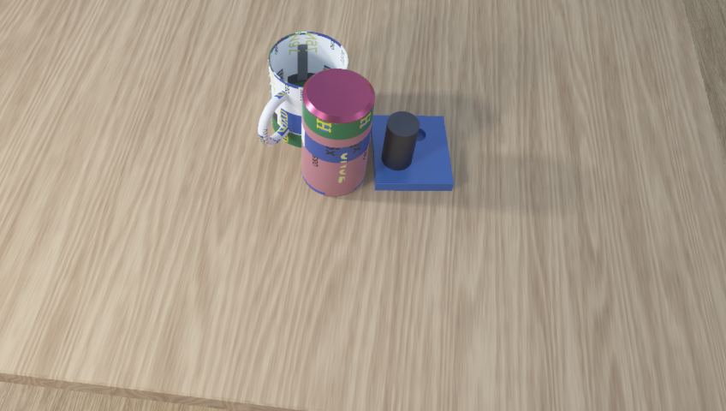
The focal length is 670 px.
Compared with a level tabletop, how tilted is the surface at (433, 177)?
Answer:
0°
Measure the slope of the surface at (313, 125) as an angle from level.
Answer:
90°
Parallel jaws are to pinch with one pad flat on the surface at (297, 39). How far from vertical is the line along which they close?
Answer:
90°
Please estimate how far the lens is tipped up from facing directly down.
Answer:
34°
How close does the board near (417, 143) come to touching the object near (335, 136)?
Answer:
0.009 m
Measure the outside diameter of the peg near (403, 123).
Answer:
0.032 m
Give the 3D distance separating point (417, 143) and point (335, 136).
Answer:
0.142 m
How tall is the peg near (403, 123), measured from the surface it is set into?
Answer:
0.055 m
